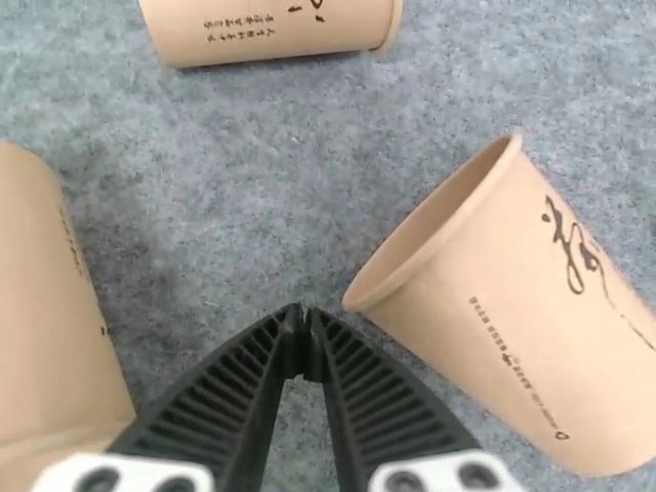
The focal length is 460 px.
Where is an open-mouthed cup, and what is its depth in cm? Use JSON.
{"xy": [513, 297], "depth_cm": 11.5}
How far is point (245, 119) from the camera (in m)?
0.188
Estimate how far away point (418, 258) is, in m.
0.111
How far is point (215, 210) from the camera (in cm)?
17.3
